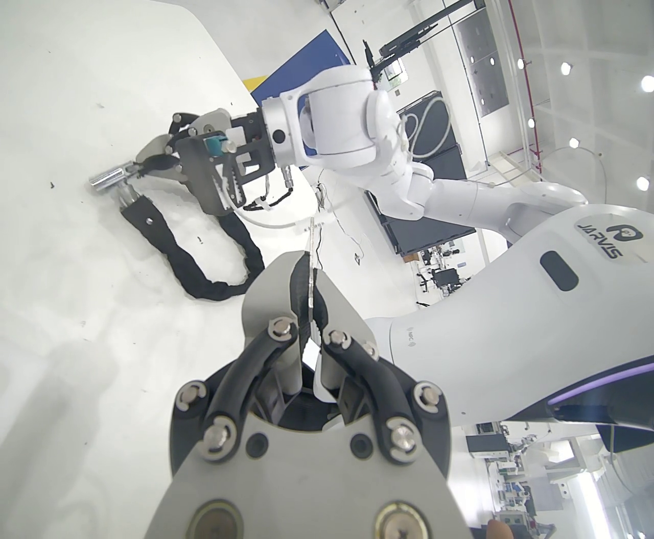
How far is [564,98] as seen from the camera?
368.9 cm

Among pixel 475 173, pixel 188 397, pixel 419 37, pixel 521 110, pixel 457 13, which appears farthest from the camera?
pixel 475 173

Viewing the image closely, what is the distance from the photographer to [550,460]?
3.857 metres

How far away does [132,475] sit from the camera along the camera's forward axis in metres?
0.205

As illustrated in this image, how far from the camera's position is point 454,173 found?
3.886 m

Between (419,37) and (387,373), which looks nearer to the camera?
(387,373)

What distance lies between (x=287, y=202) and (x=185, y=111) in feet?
0.948

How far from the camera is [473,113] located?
191.33 inches

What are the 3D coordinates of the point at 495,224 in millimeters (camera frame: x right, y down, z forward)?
(374, -99, 486)

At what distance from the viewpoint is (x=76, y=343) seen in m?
0.207

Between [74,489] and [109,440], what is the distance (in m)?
0.041

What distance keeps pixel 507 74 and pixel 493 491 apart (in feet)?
25.916

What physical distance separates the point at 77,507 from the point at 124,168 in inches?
12.72

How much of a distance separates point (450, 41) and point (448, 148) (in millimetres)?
2396

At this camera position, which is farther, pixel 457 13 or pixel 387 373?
pixel 457 13

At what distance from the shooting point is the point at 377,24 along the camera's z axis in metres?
4.438

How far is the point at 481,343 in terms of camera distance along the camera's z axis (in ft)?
1.149

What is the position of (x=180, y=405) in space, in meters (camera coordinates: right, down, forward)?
(-0.038, 0.038, 0.068)

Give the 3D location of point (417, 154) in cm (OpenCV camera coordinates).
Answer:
(167.0, -190.2, 384.5)

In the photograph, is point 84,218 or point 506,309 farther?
point 506,309

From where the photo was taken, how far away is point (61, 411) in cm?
18.1

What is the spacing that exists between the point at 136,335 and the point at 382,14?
664.2 centimetres

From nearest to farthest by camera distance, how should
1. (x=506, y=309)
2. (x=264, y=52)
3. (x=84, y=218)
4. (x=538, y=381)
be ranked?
(x=84, y=218) < (x=538, y=381) < (x=506, y=309) < (x=264, y=52)
